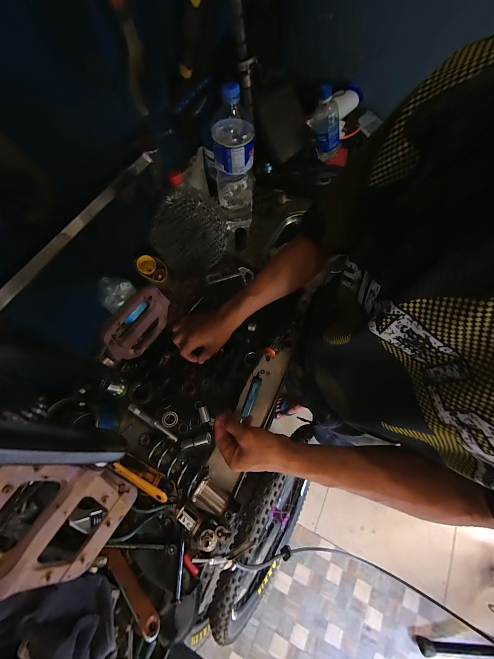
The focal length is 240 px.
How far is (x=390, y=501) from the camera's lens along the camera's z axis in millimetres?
312

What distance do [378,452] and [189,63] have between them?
29.20 inches

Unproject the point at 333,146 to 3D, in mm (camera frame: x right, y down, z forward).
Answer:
(239, -504, 648)

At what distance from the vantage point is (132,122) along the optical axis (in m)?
0.40

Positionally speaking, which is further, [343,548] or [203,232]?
[343,548]

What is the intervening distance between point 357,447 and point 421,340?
9.14 inches

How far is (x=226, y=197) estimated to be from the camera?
0.65 m

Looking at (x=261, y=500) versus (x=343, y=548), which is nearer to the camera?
(x=261, y=500)

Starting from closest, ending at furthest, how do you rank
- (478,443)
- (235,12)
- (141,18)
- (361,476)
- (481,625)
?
(478,443) → (361,476) → (141,18) → (235,12) → (481,625)

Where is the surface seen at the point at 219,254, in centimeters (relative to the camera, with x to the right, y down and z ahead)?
(-7.5, -20.6, 64.4)

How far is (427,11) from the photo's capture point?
0.63m

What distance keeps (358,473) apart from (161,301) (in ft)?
1.19

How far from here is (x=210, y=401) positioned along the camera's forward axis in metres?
0.52

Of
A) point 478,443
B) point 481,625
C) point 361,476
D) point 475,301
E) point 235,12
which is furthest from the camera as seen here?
point 481,625

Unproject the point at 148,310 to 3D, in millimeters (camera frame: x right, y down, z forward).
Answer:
(-130, -24, 310)

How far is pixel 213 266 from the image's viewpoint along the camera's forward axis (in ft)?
2.10

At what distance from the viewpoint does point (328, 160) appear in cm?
70.2

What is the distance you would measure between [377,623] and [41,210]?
1796mm

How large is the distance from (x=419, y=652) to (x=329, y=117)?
1.97 metres

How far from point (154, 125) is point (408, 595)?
188.3 centimetres

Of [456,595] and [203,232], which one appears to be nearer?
[203,232]

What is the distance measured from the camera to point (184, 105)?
1.519 ft

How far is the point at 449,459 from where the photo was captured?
0.851 feet
